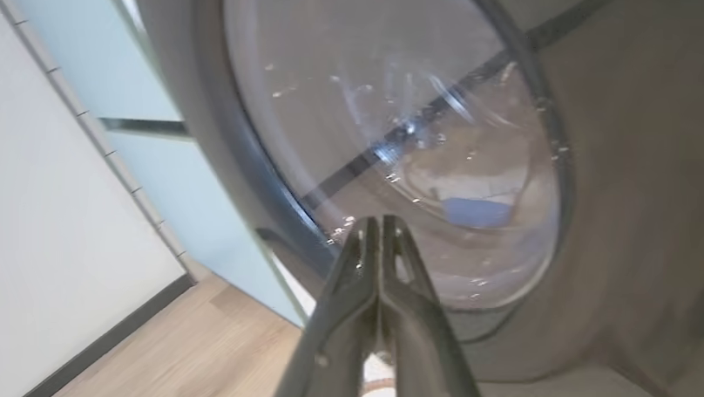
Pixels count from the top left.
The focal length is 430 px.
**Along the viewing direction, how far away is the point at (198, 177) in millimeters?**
654 mm.

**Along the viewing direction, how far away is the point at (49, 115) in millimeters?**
931 mm.

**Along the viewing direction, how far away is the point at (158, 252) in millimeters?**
1160 mm.

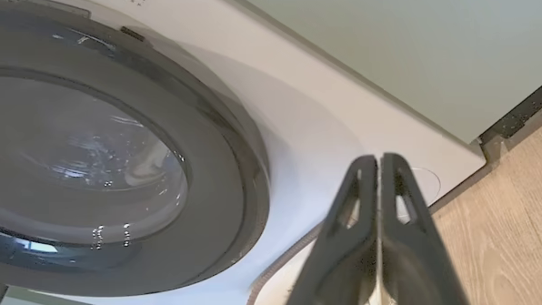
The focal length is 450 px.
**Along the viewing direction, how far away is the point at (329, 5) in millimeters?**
394 mm.

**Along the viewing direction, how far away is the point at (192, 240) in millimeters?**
617 mm.

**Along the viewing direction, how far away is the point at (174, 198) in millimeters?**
602 mm.

